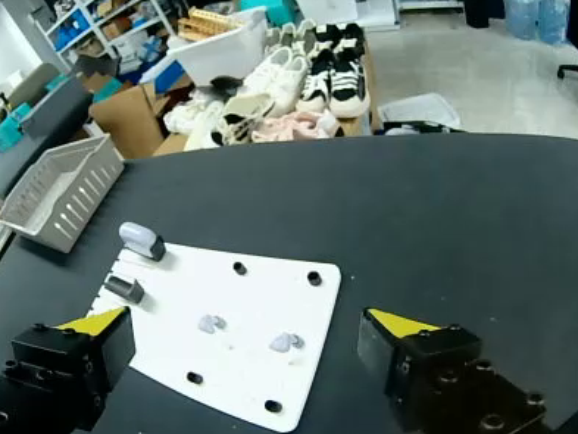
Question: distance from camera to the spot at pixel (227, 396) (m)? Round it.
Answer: approximately 0.24 m

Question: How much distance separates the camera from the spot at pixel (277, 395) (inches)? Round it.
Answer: approximately 9 in

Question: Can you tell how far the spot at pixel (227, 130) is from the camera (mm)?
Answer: approximately 827 mm

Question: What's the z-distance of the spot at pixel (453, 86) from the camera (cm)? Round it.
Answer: approximately 160 cm

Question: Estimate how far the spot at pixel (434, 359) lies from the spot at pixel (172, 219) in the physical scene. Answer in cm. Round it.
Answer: approximately 40 cm

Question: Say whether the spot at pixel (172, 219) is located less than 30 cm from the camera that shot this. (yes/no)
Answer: no

